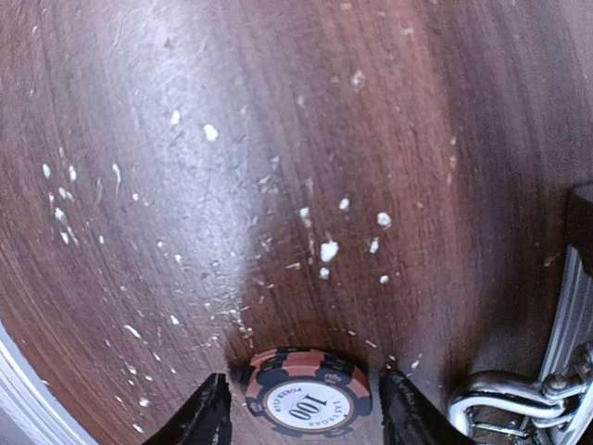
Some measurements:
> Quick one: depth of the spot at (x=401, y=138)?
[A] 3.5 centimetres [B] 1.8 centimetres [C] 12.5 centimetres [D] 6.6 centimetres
[D]
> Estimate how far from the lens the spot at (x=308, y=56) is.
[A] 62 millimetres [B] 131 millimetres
[A]
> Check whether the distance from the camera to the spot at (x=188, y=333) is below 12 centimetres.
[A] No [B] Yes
[B]
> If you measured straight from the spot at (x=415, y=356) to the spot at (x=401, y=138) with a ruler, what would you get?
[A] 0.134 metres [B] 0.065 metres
[B]
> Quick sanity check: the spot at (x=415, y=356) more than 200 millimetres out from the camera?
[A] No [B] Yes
[A]
